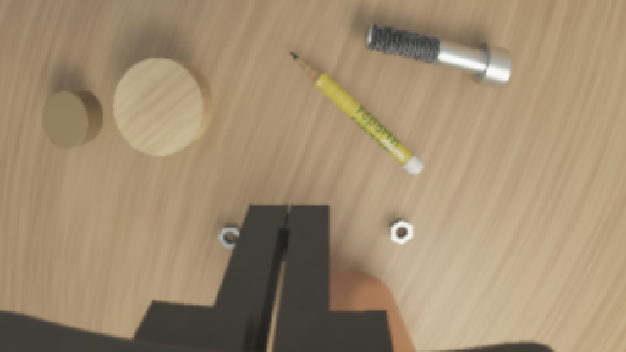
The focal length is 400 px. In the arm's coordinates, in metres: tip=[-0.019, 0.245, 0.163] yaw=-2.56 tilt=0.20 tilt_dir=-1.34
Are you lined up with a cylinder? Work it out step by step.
Cylinder: at (163, 105)
Spot straight below the gripper: (295, 157)
Offset right in the image ≈ -0.069 m
Offset up in the image ≈ 0.033 m
Image right, in the arm's axes = (cos(yaw), sin(yaw)) = (cos(-2.56), sin(-2.56)) = (-0.836, -0.549)
Image up, in the arm's axes = (-sin(yaw), cos(yaw)) = (0.549, -0.836)
Move = offset right × image right + offset up × image up = -0.069 × (-0.836, -0.549) + 0.033 × (0.549, -0.836) = (0.076, 0.010) m
Goal = tip + move = (-0.019, 0.245) + (0.076, 0.010) = (0.057, 0.255) m
Length of the move = √(0.076² + 0.010²) = 0.077 m
Lined up (within 0.02 m)? 0.077 ≥ 0.02, so no
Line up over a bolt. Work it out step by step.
Bolt: at (444, 53)
Spot straight below the gripper: (295, 157)
Offset right in the image ≈ 0.081 m
Offset up in the image ≈ 0.060 m
Image right, in the arm's axes = (cos(yaw), sin(yaw)) = (cos(-2.56), sin(-2.56)) = (-0.836, -0.549)
Image up, in the arm's axes = (-sin(yaw), cos(yaw)) = (0.549, -0.836)
Move = offset right × image right + offset up × image up = 0.081 × (-0.836, -0.549) + 0.060 × (0.549, -0.836) = (-0.035, -0.095) m
Goal = tip + move = (-0.019, 0.245) + (-0.035, -0.095) = (-0.054, 0.150) m
Length of the move = √((-0.035)² + (-0.095)²) = 0.101 m
Already lined up (within 0.02 m)? 0.101 ≥ 0.02, so no
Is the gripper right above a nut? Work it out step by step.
Nut: at (227, 241)
Spot straight below the gripper: (295, 157)
Offset right in the image ≈ -0.043 m
Offset up in the image ≈ -0.051 m
Image right, in the arm's axes = (cos(yaw), sin(yaw)) = (cos(-2.56), sin(-2.56)) = (-0.836, -0.549)
Image up, in the arm's axes = (-sin(yaw), cos(yaw)) = (0.549, -0.836)
Move = offset right × image right + offset up × image up = -0.043 × (-0.836, -0.549) + (-0.051) × (0.549, -0.836) = (0.008, 0.066) m
Goal = tip + move = (-0.019, 0.245) + (0.008, 0.066) = (-0.011, 0.311) m
Length of the move = √(0.008² + 0.066²) = 0.066 m
Lined up (within 0.02 m)? 0.066 ≥ 0.02, so no
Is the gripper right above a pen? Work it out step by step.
Pen: at (361, 117)
Spot straight below the gripper: (295, 157)
Offset right in the image ≈ 0.037 m
Offset up in the image ≈ 0.024 m
Image right, in the arm's axes = (cos(yaw), sin(yaw)) = (cos(-2.56), sin(-2.56)) = (-0.836, -0.549)
Image up, in the arm's axes = (-sin(yaw), cos(yaw)) = (0.549, -0.836)
Move = offset right × image right + offset up × image up = 0.037 × (-0.836, -0.549) + 0.024 × (0.549, -0.836) = (-0.018, -0.040) m
Goal = tip + move = (-0.019, 0.245) + (-0.018, -0.040) = (-0.037, 0.205) m
Length of the move = √((-0.018)² + (-0.040)²) = 0.044 m
Lined up (within 0.02 m)? 0.044 ≥ 0.02, so no
